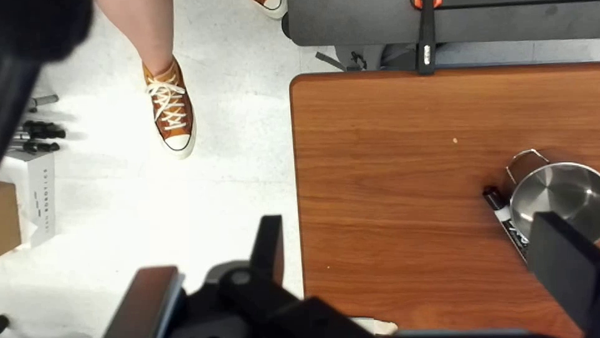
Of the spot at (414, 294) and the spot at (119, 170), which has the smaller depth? the spot at (414, 294)
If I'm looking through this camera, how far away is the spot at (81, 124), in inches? 67.2in
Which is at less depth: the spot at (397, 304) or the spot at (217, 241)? the spot at (397, 304)
